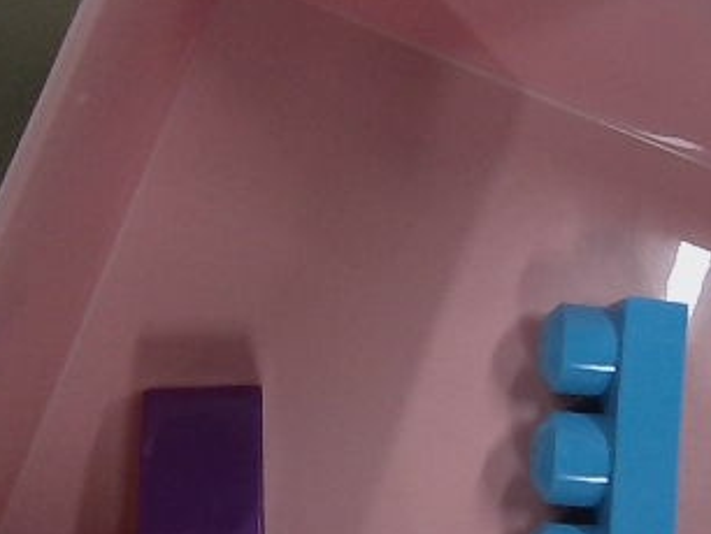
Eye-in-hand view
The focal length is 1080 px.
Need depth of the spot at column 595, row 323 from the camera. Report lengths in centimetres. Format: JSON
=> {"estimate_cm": 31.0}
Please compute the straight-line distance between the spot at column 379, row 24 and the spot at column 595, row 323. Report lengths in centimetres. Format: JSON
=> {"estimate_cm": 11.4}
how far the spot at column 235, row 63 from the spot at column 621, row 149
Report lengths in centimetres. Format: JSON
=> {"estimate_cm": 12.4}
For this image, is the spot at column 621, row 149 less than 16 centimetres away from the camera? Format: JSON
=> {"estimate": false}
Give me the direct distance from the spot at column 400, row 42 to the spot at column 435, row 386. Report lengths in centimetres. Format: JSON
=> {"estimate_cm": 10.7}
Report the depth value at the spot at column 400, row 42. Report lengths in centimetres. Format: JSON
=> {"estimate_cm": 33.8}
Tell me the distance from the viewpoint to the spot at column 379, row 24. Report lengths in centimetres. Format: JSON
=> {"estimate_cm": 33.5}
